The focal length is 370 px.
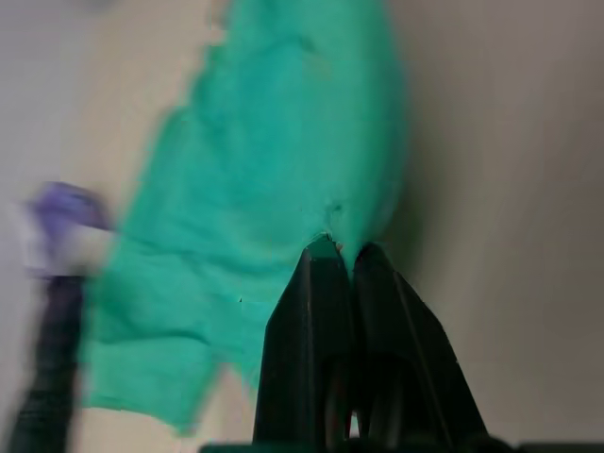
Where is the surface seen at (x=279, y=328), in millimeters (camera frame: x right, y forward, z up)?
(-4, 66, -18)

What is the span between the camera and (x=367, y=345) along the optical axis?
0.062m

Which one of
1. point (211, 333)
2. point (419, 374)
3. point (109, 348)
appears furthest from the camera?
point (109, 348)

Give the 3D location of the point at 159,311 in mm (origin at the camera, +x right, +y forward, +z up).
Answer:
(-107, 281, -63)

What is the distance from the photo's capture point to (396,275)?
0.074m

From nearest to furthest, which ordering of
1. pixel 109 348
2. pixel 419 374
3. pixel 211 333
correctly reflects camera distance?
pixel 419 374 < pixel 211 333 < pixel 109 348

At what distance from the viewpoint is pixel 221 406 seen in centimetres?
23.7

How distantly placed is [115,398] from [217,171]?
0.688 ft

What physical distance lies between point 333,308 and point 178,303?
0.742ft

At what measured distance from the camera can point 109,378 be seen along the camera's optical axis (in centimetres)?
30.8

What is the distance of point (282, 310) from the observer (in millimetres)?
69

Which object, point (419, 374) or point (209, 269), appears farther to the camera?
point (209, 269)

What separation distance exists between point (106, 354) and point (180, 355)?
0.328ft

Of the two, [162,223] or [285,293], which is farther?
[162,223]

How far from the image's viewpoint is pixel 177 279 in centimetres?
27.1

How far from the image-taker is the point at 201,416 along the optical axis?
0.243m

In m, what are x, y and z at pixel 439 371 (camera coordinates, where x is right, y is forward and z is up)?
(0.023, 0.060, -0.023)

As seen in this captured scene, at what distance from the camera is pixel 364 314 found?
0.214 ft

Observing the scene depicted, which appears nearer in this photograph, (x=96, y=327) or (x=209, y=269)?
(x=209, y=269)

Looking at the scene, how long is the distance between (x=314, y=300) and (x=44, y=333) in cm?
37.5

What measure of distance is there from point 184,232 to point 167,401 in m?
0.121

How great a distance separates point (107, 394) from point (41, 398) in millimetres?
69

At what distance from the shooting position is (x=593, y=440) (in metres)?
0.131
